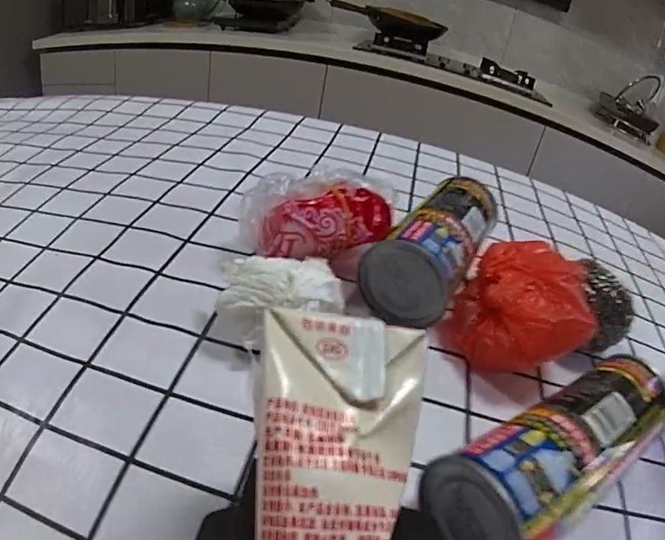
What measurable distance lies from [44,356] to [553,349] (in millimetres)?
246

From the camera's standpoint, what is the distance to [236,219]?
0.311m

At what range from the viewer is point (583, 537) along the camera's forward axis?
0.155 meters

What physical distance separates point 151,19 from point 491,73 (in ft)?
4.668

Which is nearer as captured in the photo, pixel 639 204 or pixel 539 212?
pixel 539 212

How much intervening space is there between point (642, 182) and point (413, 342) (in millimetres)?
1745

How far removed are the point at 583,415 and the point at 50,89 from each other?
7.235ft

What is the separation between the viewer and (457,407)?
20.6 cm

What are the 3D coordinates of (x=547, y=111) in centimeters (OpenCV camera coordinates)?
(71.9, -56.7, 139.1)

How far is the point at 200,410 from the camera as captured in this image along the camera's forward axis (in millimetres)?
182

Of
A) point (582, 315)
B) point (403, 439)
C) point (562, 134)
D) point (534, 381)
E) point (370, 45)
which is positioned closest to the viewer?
point (403, 439)

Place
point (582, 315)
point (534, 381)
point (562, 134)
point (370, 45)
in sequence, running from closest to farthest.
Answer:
point (582, 315) → point (534, 381) → point (562, 134) → point (370, 45)

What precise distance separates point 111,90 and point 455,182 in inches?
70.51

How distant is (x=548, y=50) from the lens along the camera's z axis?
5.590 ft

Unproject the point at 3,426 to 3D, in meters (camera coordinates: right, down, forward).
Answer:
(-0.143, 0.061, 0.154)

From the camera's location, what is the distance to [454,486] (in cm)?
13.4

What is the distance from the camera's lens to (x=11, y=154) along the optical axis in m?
0.379

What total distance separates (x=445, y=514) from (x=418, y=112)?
1510mm

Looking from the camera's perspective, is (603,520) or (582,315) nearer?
(603,520)

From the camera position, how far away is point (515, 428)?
144mm

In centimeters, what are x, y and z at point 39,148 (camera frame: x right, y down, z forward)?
(-29.1, -13.8, 39.1)

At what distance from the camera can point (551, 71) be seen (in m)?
1.753

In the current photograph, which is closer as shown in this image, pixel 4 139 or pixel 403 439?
pixel 403 439
